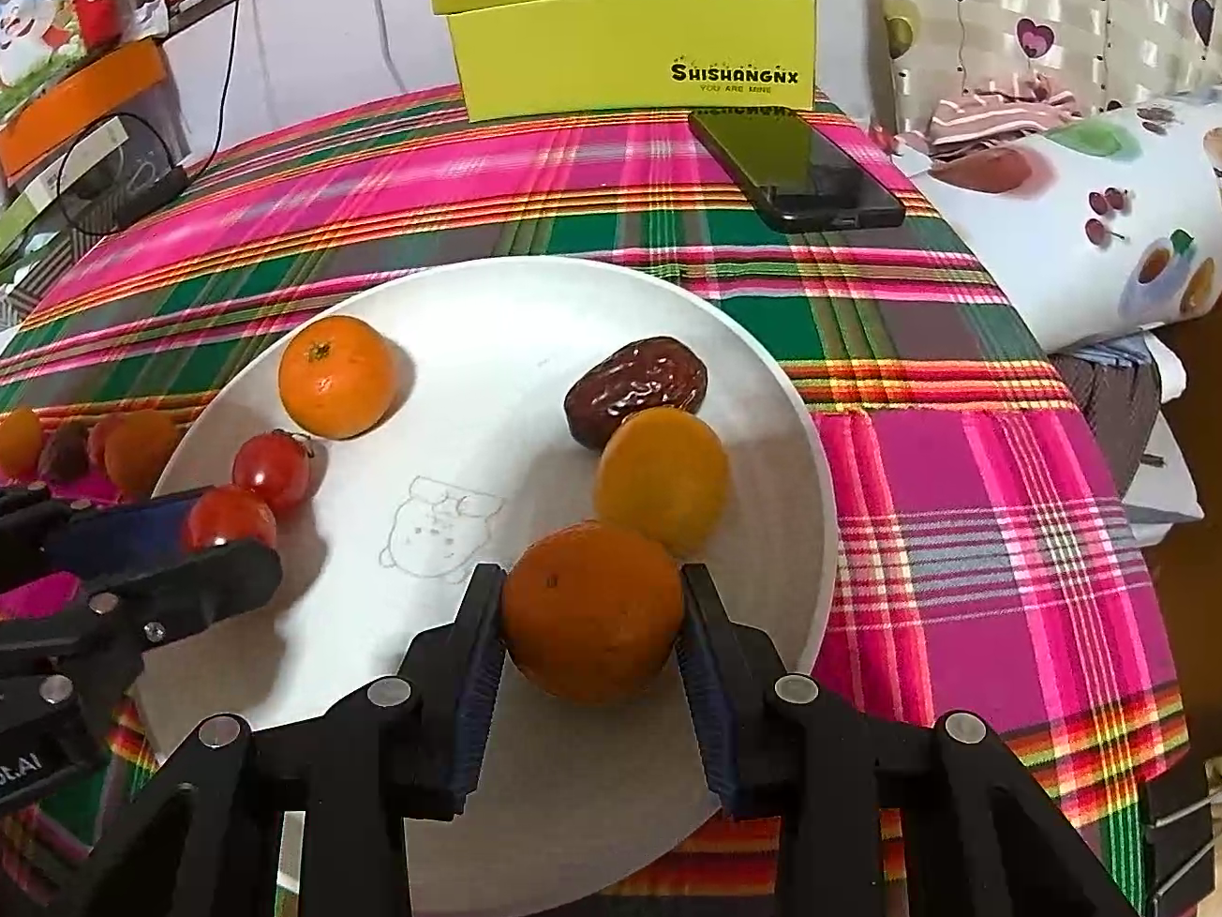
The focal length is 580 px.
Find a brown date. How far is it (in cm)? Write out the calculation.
Pixel: (659, 370)
Endpoints: (566, 416), (702, 361)
Apparent span = √((702 - 566)² + (416 - 361)²) = 147 px
Actual span ≈ 4.0 cm
Depth = focal length · actual span / apparent span = 580 · 4.0 / 147 = 15.8 cm
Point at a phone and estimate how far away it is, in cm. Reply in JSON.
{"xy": [799, 180], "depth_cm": 25.6}
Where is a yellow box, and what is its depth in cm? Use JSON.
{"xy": [559, 15], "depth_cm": 32.9}
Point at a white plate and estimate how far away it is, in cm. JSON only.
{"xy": [471, 468], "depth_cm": 16.6}
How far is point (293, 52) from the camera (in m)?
0.564
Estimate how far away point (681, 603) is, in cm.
10.5
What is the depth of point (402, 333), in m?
0.194
